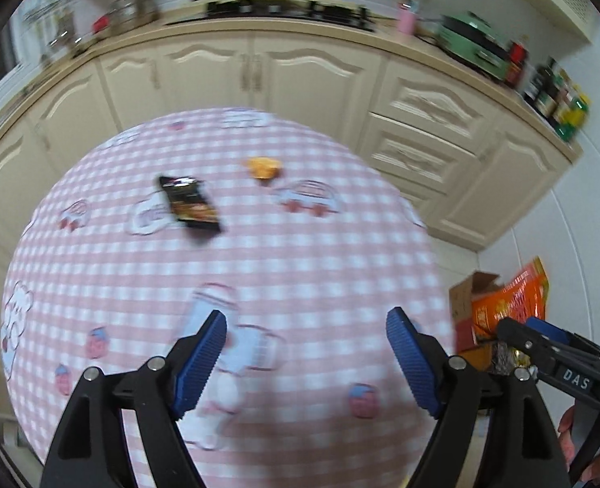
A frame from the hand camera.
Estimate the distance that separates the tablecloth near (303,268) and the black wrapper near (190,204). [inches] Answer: 4.7
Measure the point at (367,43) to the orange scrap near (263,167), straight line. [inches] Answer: 22.6
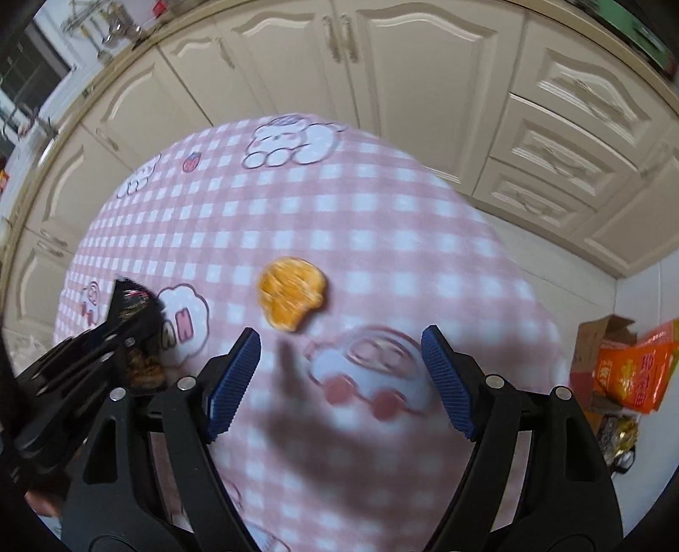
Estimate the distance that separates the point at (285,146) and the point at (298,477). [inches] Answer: 8.7
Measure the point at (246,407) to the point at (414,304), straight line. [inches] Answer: 4.4
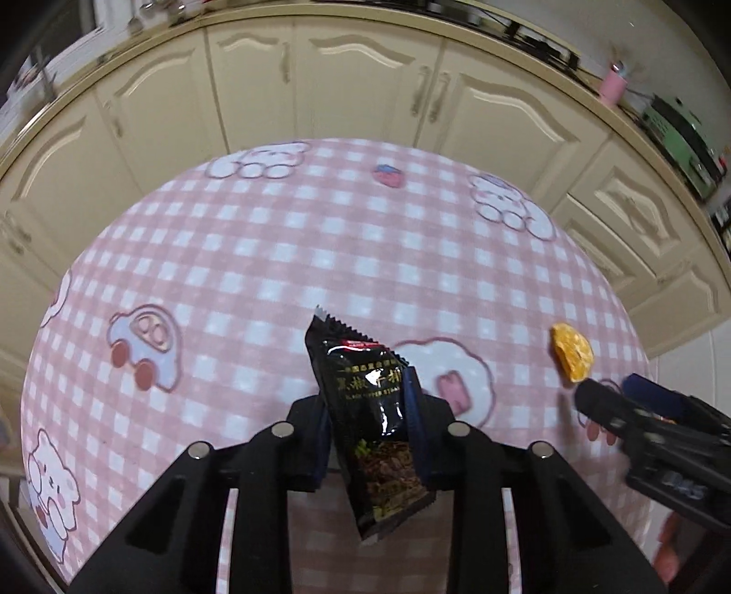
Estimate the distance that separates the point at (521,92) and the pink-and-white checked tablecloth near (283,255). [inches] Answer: 24.0
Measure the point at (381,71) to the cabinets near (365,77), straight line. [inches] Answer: 1.9
